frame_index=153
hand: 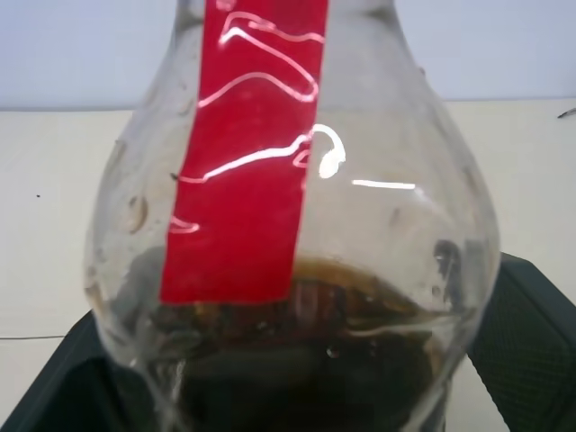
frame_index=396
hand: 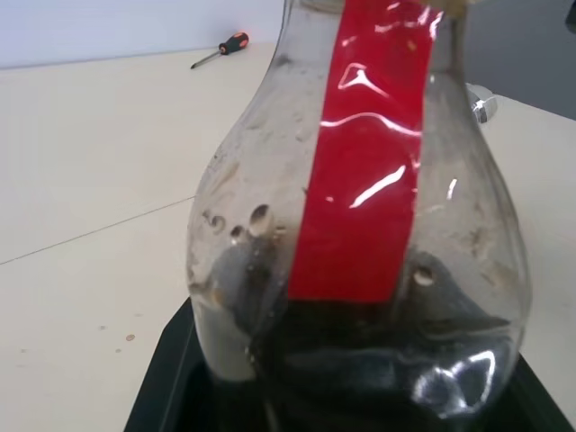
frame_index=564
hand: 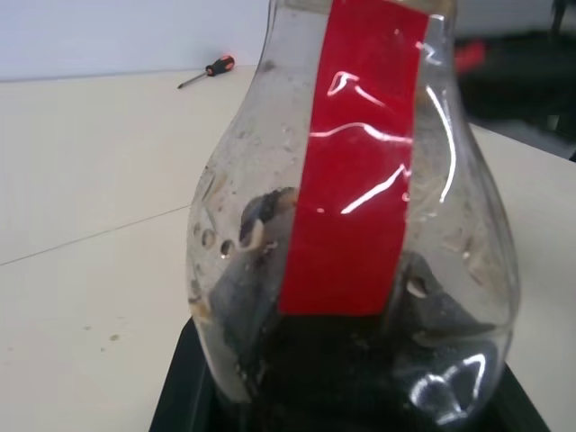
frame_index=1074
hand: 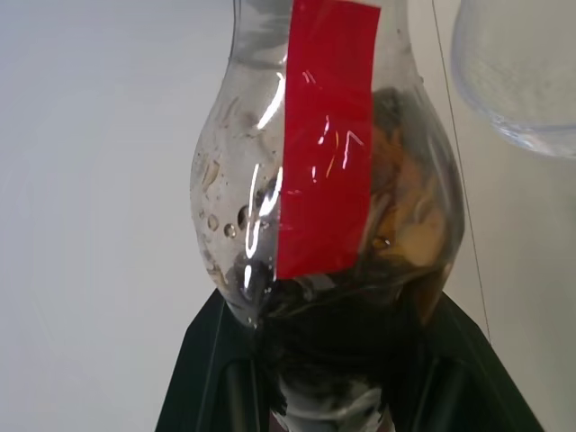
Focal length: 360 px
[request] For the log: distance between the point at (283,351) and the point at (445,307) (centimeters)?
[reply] approximately 3.6 cm
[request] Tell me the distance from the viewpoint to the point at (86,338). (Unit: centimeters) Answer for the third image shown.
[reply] approximately 20.2 cm
